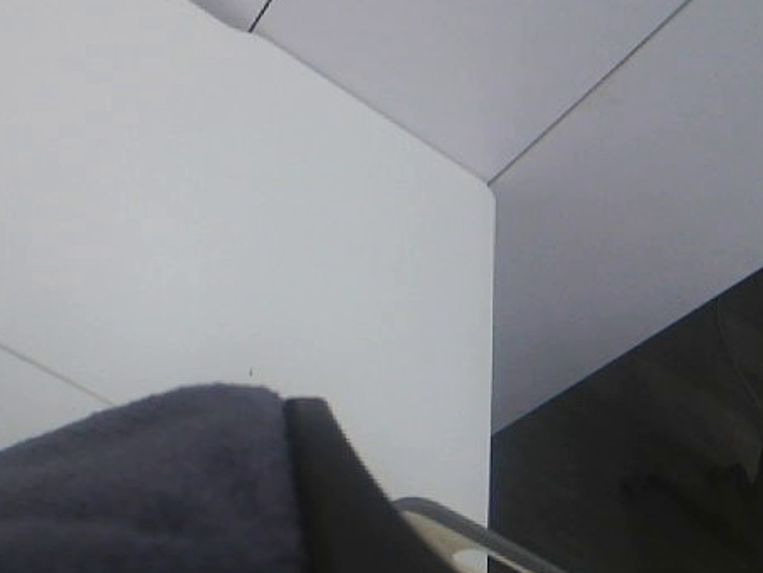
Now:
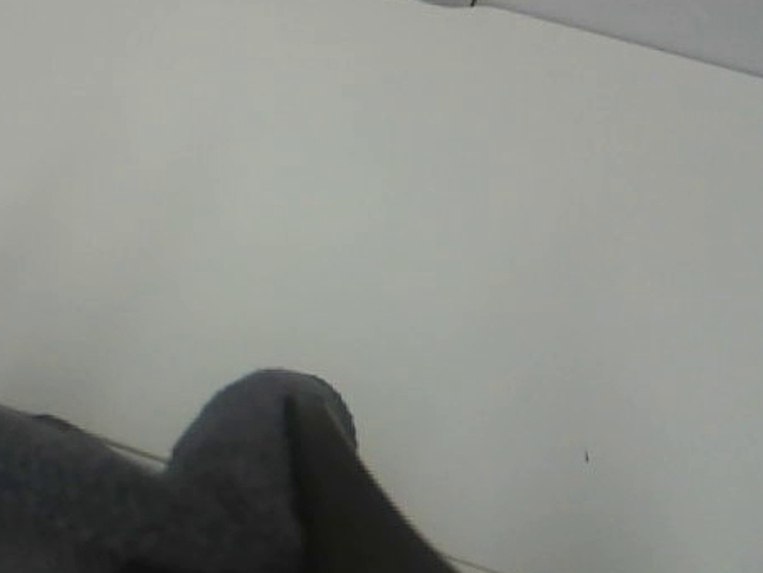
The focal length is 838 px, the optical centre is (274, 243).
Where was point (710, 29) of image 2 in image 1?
[410, 98]
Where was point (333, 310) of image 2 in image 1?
[100, 224]
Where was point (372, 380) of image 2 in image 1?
[120, 281]
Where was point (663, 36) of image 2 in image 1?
[379, 94]
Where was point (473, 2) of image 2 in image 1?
[251, 29]
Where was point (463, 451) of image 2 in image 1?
[176, 343]
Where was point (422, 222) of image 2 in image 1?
[180, 178]
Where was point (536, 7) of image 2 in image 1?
[297, 45]
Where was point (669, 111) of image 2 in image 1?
[370, 149]
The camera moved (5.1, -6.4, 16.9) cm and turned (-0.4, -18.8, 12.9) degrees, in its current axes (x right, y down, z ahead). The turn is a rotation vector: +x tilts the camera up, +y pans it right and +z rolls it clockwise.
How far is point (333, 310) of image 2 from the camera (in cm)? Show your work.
Same point in image 1: (100, 224)
Lens distortion: small
With the camera's turn undone = (100, 224) rotated by (0.4, 18.8, -12.9) degrees = (375, 226)
Disparity in y = 226 - 310 = -84 px
Pixels from centre = 226 - 243 = -17 px
Depth = (focal length * move down - pixels from centre * move ahead) / disparity = (838 * (-6.4) - (-17) * 16.9) / (-84) = (-5363.2 - (-287.3)) / (-84) = -5075.9 / (-84) = 60.4 cm
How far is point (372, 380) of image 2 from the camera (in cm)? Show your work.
Same point in image 1: (120, 281)
Lens distortion: small
With the camera's turn undone = (120, 281) rotated by (0.4, 18.8, -12.9) degrees = (407, 277)
Disparity in y = 277 - 380 = -103 px
Pixels from centre = 277 - 243 = 34 px
Depth = (focal length * move down - pixels from centre * move ahead) / disparity = (838 * (-6.4) - 34 * 16.9) / (-103) = (-5363.2 - 574.6) / (-103) = -5937.8 / (-103) = 57.6 cm
